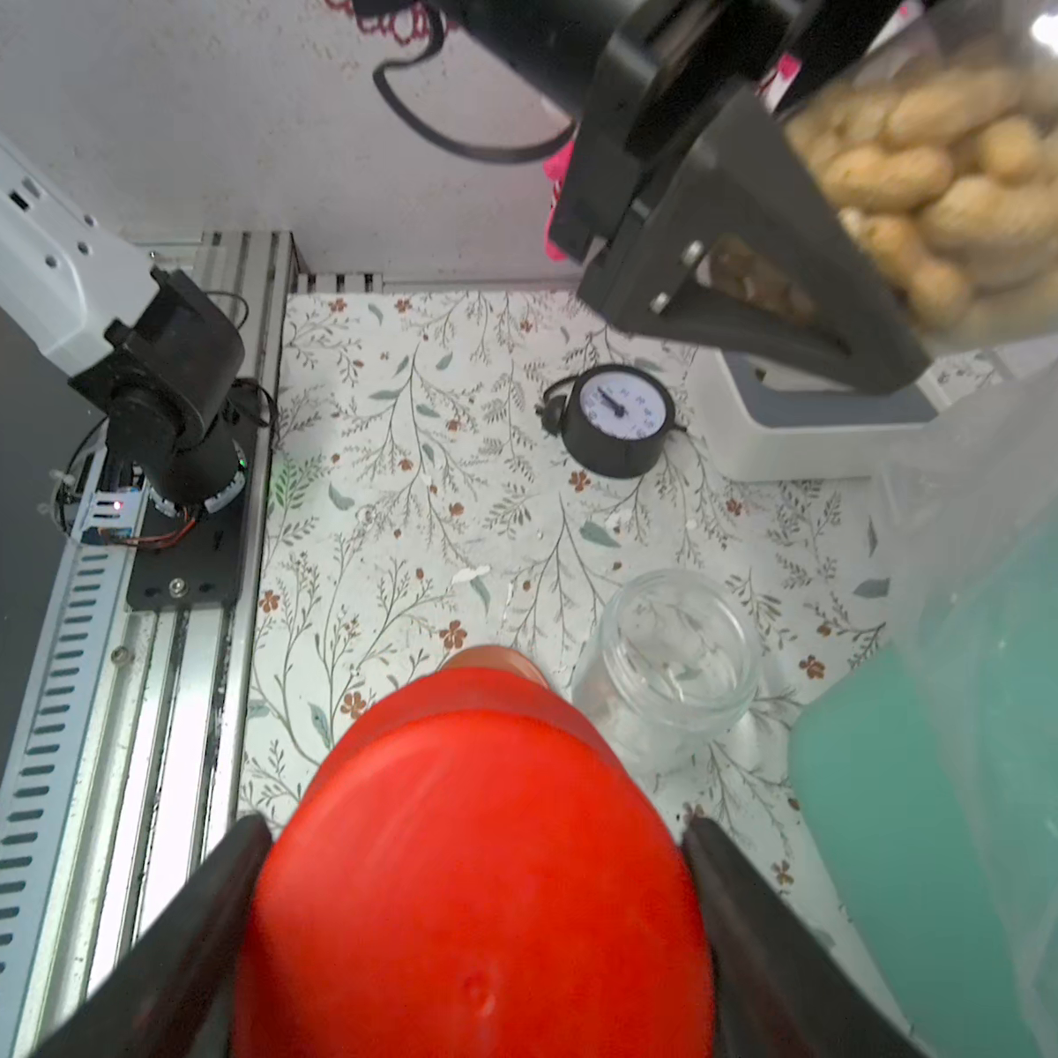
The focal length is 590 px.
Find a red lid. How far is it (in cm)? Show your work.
Position in the image: (475, 912)
Opposite edges: (265, 864), (684, 864)
Apparent span = 684 - 265 = 419 px
Physical span ≈ 5.5 cm
Depth = focal length × physical span / apparent span = 590 × 5.5 / 419 = 7.7 cm
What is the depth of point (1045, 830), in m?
0.190
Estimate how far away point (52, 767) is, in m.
0.348
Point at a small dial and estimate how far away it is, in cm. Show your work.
Position in the image: (622, 406)
Opposite edges: (579, 406), (666, 406)
Apparent span = 666 - 579 = 87 px
Physical span ≈ 7.2 cm
Depth = focal length × physical span / apparent span = 590 × 7.2 / 87 = 48.8 cm
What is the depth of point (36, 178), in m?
0.281
